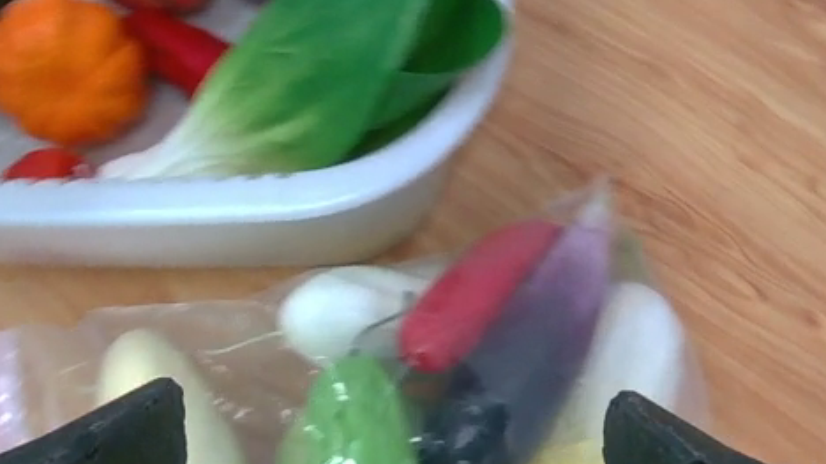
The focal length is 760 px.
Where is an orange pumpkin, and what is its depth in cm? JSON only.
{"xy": [64, 76], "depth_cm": 38.9}
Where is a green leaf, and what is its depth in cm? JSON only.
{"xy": [277, 117], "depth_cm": 31.4}
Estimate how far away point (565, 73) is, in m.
0.46
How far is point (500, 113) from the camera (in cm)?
45.3
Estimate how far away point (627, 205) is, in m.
0.43
